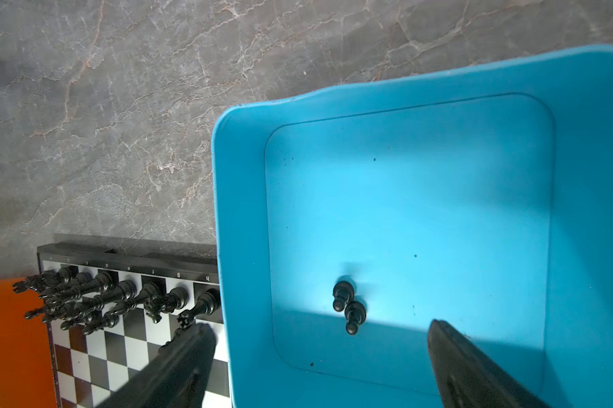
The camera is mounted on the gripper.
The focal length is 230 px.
1. Is the gripper pointing at the black pawn at (343, 291) tightly enough, meaning within 0.9 inches? Reply YES or NO.
NO.
2. Is the gripper pointing at the blue tray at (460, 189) tightly enough, meaning within 2 inches? Reply YES or NO.
NO.
3. Estimate the sideways and vertical offset of the checkered board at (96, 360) from the gripper's line of sight. Reply in plain English.
Shift it 9.6 inches to the left and 6.7 inches down.
4. How far ahead of the fingertips, in the direction they point, is the checkered board? Reply in plain English.
Around 3.6 inches to go.
